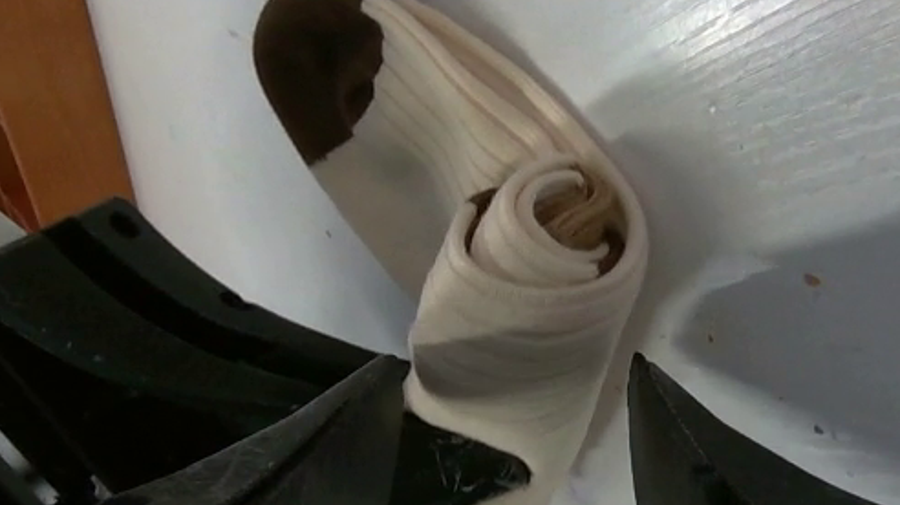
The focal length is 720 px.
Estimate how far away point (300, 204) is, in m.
0.259
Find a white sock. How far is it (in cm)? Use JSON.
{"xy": [520, 317], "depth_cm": 13.6}
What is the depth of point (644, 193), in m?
0.145
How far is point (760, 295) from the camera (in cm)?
13.6
